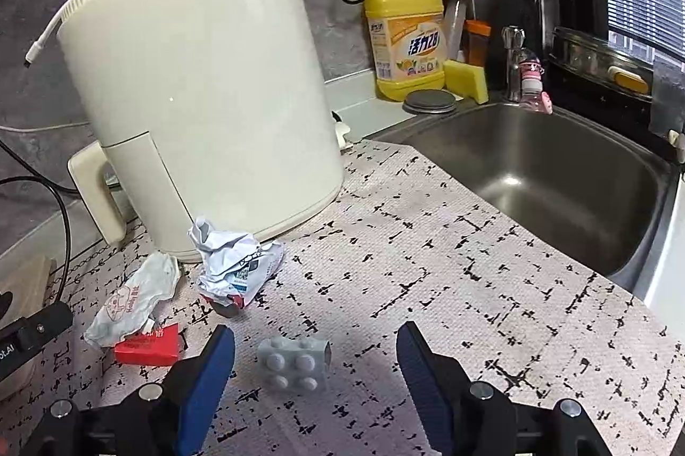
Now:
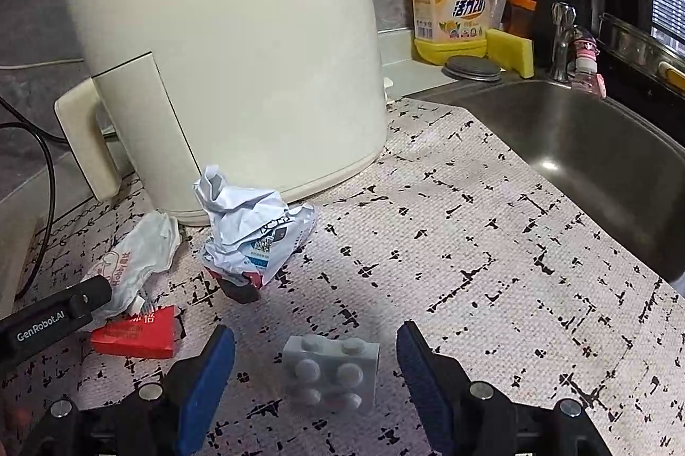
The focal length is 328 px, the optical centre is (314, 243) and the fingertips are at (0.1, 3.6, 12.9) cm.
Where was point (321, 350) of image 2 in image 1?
[284, 347]
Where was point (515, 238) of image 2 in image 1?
[448, 253]
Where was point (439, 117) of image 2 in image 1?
[388, 157]
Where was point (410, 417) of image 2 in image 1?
[357, 396]
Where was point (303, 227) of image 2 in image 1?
[272, 259]
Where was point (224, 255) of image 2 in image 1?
[213, 283]
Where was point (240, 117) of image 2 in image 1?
[219, 177]
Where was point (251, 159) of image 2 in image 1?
[232, 208]
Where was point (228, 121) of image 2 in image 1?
[210, 180]
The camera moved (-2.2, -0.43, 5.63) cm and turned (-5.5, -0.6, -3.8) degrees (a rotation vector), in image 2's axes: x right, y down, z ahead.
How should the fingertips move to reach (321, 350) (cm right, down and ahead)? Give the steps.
Match in image 1: (284, 347)
Lens distortion: small
Without the rotation = (284, 347) rotated by (5.5, 0.6, 3.8) degrees = (283, 311)
Shift in y = 311 - 350 = -39 px
Pixels from centre = 311 - 243 = 68 px
Depth = (focal length × move down - pixels from centre × move ahead) / shift = (328 × (-0.43) - 68 × 5.63) / (-39) = (-141.04 - 382.84) / (-39) = -523.88 / (-39) = 13.4 cm
Right of the camera ≈ 0.3 cm
Down from the camera ≈ 4.6 cm
From the fingertips = (right, down, depth) - fingertips = (0.3, 4.6, 13.4) - (0.1, 3.6, 12.9) = (0.2, 1.0, 0.5) cm
Between the fingers? maybe
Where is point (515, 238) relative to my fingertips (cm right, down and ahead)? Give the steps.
Match in image 1: (448, 253)
Lens distortion: too large to triangulate
Estimated depth ≈ 17.9 cm
Right of the camera ≈ 12.7 cm
Down from the camera ≈ -0.3 cm
From the fingertips = (right, down, depth) - fingertips = (12.7, -0.3, 17.9) - (0.1, 3.6, 12.9) = (12.6, -3.9, 5.0) cm
Between the fingers? no
